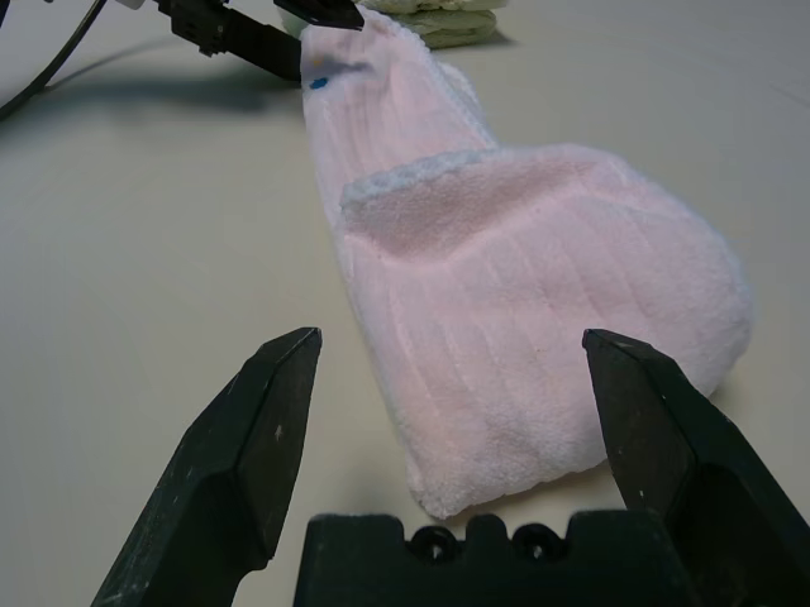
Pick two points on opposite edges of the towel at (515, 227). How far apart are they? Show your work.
Actual span ≈ 13.6 cm
Opposite edges: (346, 281), (655, 184)
Span in pixels = sqrt((655 - 346)^2 + (281 - 184)^2) = 324 px
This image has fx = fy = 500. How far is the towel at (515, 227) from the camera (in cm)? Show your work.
Depth = focal length * actual span / span in pixels = 500 * 13.6 / 324 = 21.0 cm
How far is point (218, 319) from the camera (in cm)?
19.9
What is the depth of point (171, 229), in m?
0.23
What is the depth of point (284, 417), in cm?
9.9
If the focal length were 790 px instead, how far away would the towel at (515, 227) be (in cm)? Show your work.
Depth = focal length * actual span / span in pixels = 790 * 13.6 / 324 = 33.2 cm
